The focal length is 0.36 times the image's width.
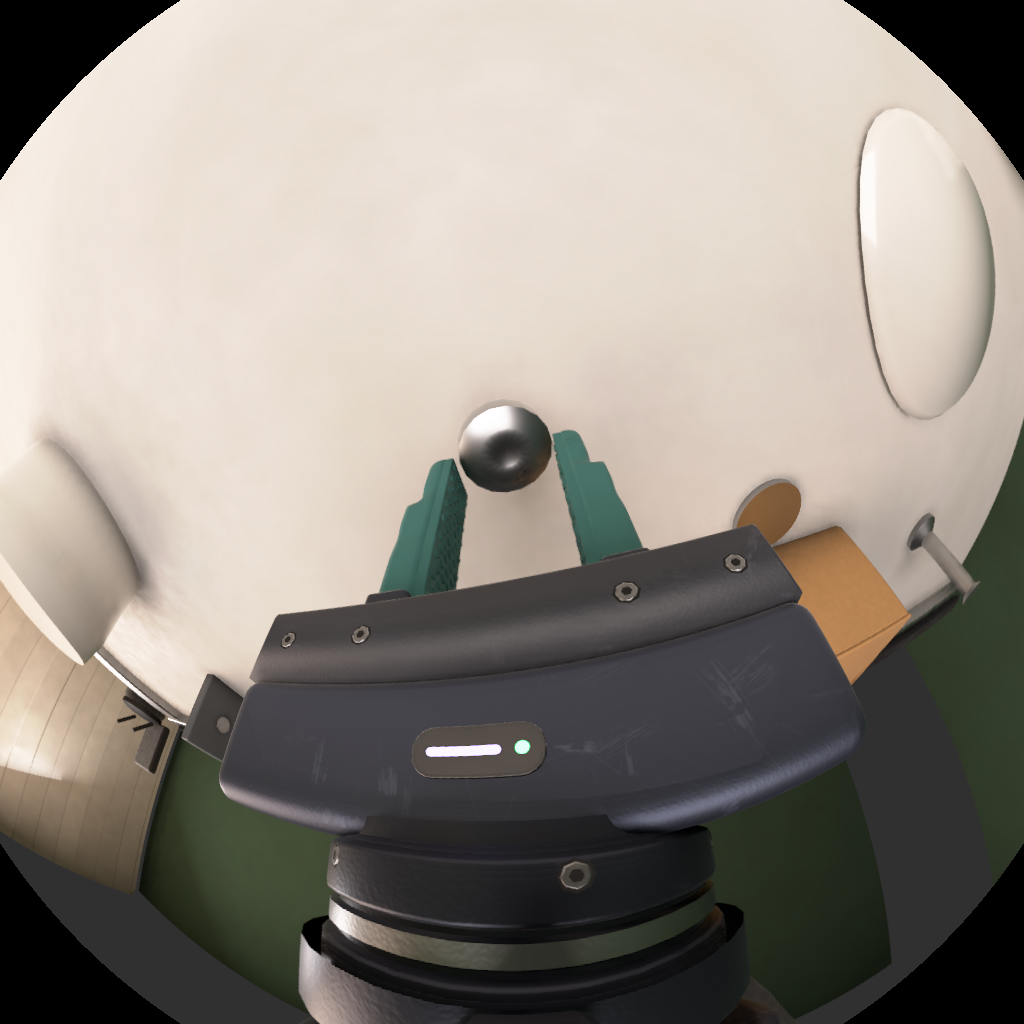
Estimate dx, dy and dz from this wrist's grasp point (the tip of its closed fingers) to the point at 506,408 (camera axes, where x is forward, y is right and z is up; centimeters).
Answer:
(-1.0, -0.1, 2.2)

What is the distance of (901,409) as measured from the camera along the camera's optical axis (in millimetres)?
186

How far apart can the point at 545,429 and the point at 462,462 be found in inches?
1.46

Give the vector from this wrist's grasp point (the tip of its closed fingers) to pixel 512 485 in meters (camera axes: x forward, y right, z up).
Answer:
(0.008, 0.002, -0.008)

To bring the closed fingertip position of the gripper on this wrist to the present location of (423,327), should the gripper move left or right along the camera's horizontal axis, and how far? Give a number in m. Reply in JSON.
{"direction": "left", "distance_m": 0.045}

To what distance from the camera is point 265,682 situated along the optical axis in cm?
6.0

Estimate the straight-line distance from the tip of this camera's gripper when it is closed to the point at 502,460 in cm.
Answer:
0.3

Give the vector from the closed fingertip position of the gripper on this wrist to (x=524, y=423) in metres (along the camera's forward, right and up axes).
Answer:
(-0.007, 0.007, 0.016)

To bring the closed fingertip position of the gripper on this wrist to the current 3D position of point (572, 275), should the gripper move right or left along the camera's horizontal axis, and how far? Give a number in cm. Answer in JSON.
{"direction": "right", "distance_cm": 3.2}

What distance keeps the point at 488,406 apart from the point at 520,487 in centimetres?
3.9

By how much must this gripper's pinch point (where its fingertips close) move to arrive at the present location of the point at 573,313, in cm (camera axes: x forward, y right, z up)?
(1.8, 3.3, 8.3)

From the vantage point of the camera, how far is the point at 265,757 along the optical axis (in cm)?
4.4

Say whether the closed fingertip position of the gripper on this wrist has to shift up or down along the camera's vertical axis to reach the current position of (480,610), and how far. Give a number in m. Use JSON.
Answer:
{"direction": "down", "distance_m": 0.037}

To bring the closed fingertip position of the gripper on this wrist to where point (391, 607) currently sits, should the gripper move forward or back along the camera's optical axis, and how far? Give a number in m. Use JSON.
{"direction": "back", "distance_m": 0.082}

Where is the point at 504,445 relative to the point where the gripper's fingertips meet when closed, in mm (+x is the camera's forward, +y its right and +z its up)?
(-4, -1, 8)

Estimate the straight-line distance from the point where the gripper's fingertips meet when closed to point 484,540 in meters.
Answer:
0.114

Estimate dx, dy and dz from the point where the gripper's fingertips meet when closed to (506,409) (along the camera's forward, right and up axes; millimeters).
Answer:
(-10, -1, 21)

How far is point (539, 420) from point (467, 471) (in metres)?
0.037

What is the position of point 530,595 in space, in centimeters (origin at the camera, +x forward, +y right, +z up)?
(6.4, 0.3, -1.5)

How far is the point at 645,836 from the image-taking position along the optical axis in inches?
1.15
